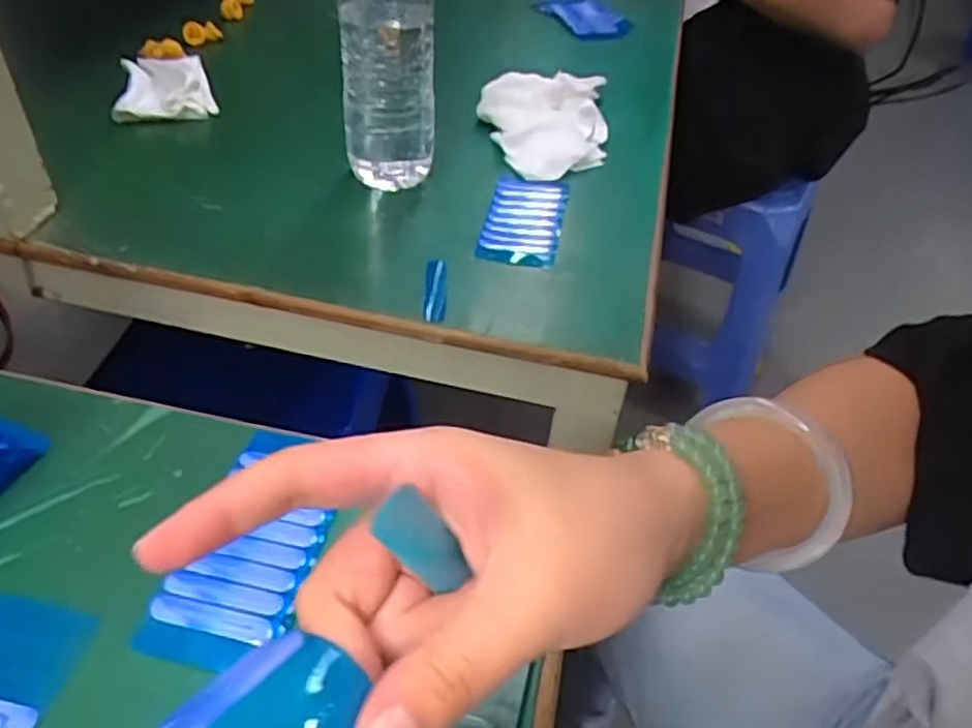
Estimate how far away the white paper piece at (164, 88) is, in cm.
63.4
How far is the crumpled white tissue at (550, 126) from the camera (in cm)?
63.0
